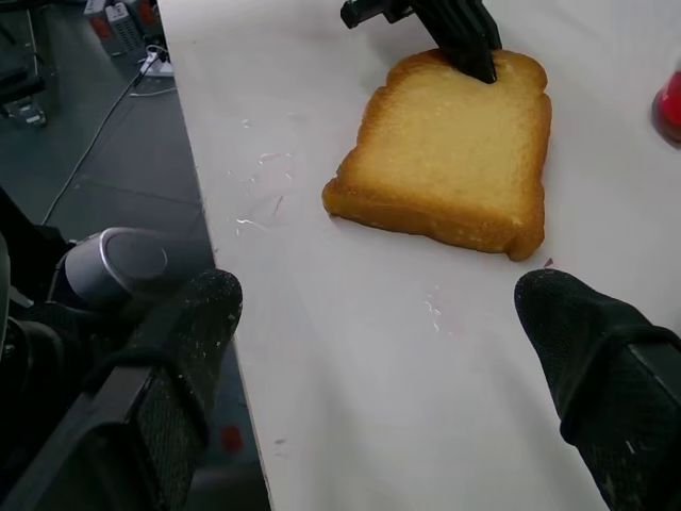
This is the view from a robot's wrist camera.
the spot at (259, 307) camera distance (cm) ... 22.1
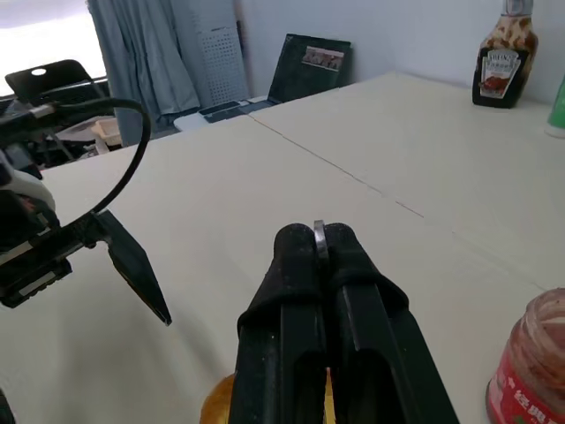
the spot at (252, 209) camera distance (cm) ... 39.5
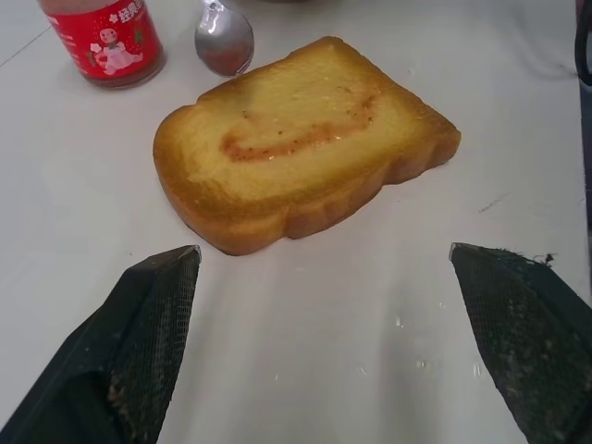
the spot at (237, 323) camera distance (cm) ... 15.2
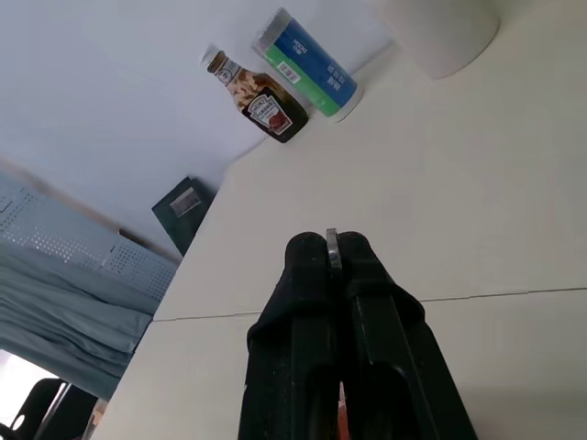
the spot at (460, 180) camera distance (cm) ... 26.0
